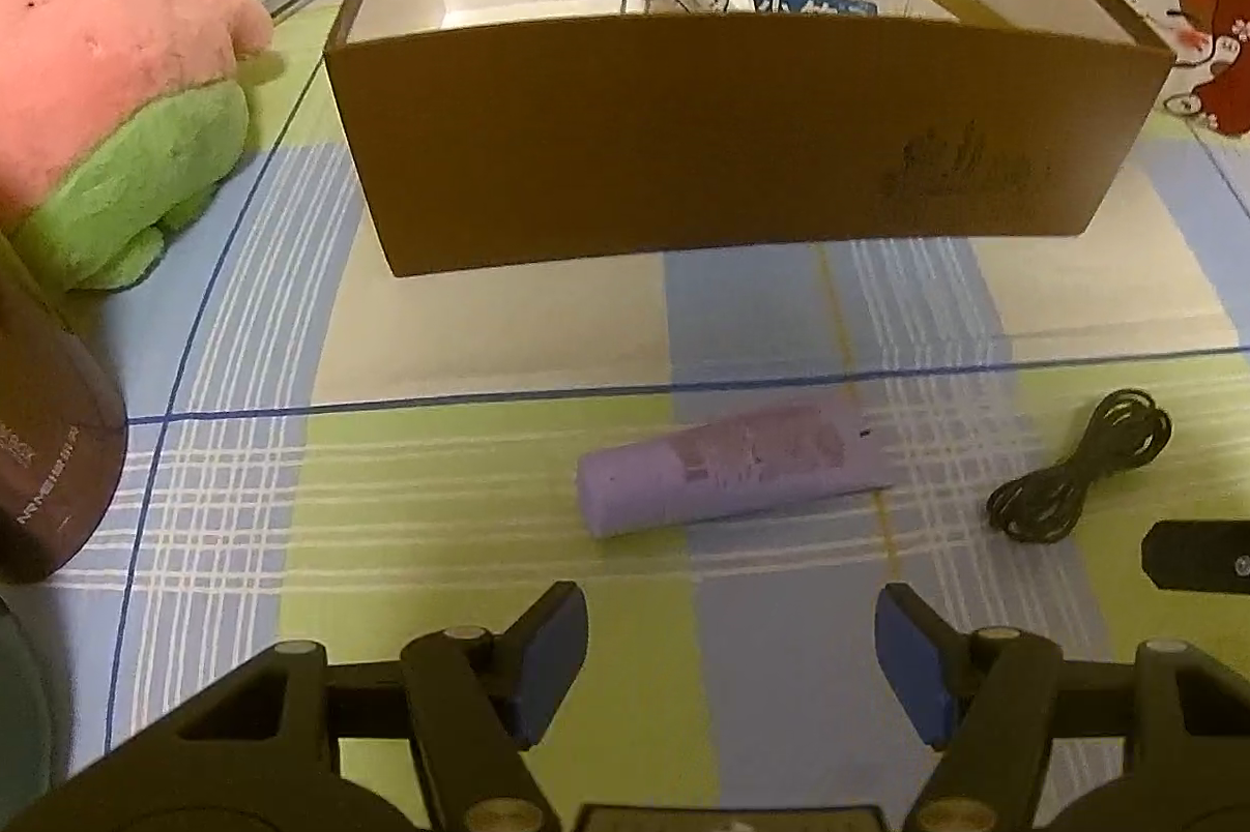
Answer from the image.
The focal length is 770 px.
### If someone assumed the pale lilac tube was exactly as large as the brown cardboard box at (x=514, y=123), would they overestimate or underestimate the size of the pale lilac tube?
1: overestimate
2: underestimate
1

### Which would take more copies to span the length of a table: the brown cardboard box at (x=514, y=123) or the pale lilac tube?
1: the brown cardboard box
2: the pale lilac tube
2

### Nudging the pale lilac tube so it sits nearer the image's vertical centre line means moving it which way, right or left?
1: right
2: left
2

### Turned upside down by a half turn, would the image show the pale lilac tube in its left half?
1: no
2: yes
2

